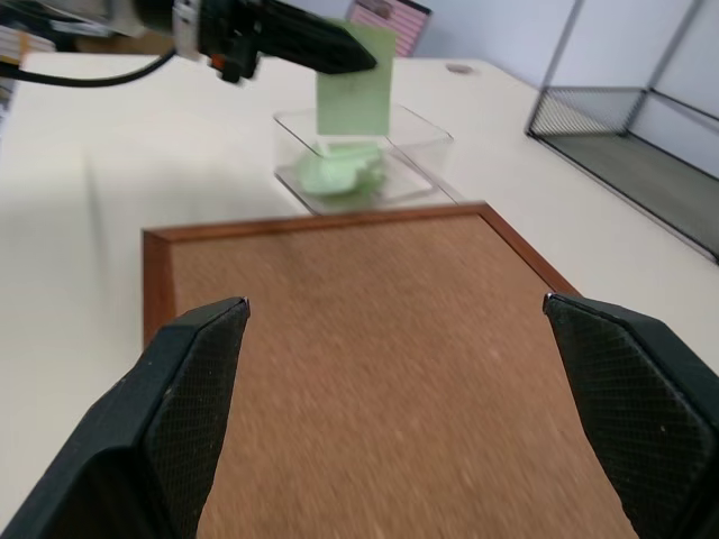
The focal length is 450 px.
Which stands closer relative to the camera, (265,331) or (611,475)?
(611,475)

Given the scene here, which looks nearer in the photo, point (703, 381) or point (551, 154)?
point (703, 381)

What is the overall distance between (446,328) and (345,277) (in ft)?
0.241

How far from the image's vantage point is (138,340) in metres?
0.244

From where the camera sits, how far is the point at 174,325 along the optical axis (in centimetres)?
7.6

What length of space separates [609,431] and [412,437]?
0.493ft

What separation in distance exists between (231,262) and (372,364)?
0.382 feet

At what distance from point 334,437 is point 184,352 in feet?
0.515

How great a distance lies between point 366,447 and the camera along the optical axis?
0.209m

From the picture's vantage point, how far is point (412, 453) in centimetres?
21.0

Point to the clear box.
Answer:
(366, 152)

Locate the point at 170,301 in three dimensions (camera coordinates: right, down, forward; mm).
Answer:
(-108, 19, 260)

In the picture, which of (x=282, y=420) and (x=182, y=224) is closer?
(x=282, y=420)

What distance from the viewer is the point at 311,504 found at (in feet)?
0.609

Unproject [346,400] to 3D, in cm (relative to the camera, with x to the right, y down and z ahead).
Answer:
(-0.4, 6.7, 22.6)

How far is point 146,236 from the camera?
300mm

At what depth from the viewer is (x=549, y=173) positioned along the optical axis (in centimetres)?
49.4

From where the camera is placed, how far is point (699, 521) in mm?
60
